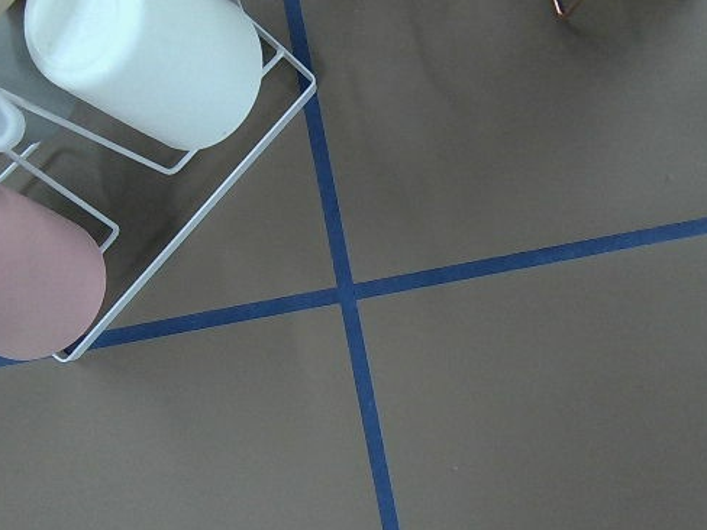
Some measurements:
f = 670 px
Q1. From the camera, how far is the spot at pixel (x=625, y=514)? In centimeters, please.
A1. Roughly 40 centimeters from the viewpoint.

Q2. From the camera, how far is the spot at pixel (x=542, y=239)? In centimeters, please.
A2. Roughly 41 centimeters from the viewpoint.

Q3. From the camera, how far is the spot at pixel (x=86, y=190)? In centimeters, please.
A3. Roughly 42 centimeters from the viewpoint.

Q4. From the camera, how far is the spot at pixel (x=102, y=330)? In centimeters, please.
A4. Roughly 41 centimeters from the viewpoint.

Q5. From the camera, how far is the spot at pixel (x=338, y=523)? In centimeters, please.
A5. Roughly 40 centimeters from the viewpoint.

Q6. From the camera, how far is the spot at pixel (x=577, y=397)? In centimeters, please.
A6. Roughly 40 centimeters from the viewpoint.

